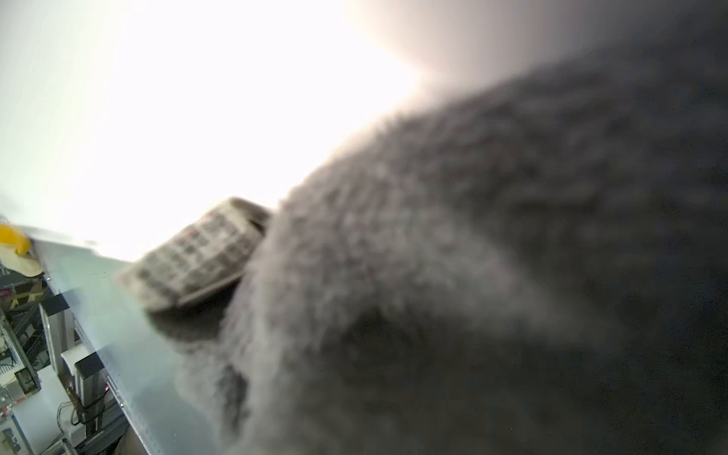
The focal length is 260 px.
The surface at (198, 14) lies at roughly 6 centimeters from the camera.
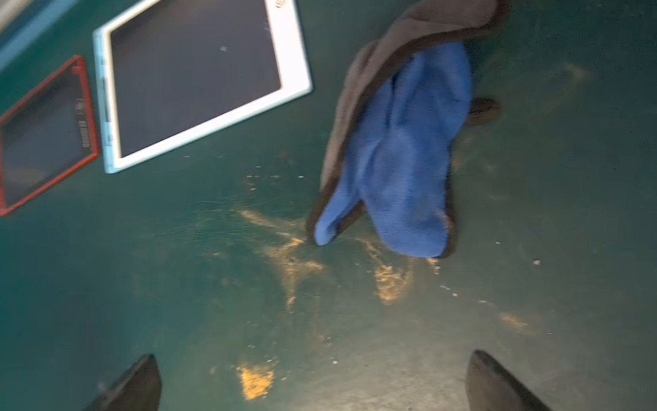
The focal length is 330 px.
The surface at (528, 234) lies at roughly 25 centimeters from the camera.
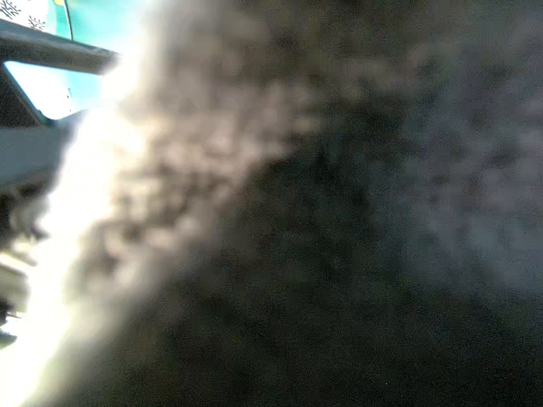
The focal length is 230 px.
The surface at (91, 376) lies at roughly 4 centimeters from the camera.
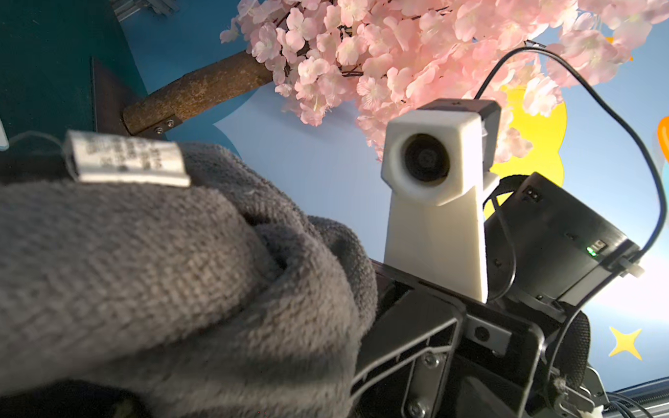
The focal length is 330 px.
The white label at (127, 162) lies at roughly 6 centimeters from the camera.
